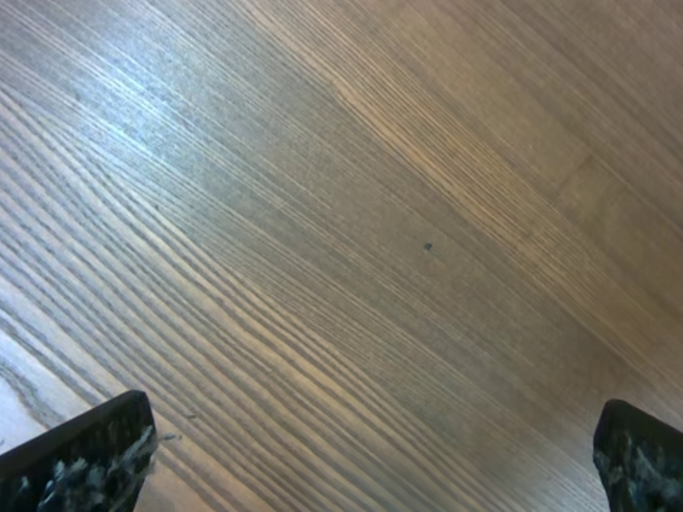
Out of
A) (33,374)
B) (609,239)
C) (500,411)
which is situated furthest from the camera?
(609,239)

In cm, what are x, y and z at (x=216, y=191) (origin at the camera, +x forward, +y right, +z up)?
(27.4, -7.1, 3.8)

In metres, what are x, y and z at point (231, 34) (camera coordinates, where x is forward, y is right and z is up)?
(0.281, -0.065, 0.132)

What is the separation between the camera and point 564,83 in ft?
1.043

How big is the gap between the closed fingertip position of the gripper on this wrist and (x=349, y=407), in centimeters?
19.2

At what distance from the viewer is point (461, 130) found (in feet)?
0.991

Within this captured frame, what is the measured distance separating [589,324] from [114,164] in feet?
1.043

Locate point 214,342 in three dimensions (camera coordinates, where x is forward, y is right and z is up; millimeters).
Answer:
(269, -72, -49)

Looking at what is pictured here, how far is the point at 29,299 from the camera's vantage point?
256 millimetres

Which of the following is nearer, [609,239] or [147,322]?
[147,322]

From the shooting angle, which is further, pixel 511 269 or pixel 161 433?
pixel 511 269

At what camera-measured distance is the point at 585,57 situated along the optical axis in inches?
12.69

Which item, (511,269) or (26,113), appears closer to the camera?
(26,113)

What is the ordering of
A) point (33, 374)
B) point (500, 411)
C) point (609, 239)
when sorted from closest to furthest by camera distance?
point (33, 374)
point (500, 411)
point (609, 239)

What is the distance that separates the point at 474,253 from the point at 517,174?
6.4 centimetres

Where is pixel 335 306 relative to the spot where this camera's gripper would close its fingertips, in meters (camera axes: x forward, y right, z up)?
(0.186, -0.011, 0.003)

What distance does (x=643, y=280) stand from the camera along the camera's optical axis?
318 millimetres

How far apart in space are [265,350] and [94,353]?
90 mm

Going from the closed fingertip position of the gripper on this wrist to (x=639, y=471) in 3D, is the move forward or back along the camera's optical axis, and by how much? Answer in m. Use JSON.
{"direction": "back", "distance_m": 0.018}

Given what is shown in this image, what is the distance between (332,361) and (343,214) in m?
0.090

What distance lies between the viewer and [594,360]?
307mm

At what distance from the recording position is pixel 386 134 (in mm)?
293

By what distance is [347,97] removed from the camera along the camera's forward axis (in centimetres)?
29.1

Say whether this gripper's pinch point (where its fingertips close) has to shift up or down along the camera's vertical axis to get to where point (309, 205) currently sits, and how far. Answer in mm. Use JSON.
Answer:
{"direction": "up", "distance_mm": 64}

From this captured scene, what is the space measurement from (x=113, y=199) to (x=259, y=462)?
17.0cm

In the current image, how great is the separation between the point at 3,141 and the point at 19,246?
0.186 feet

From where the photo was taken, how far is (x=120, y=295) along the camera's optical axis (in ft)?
0.862
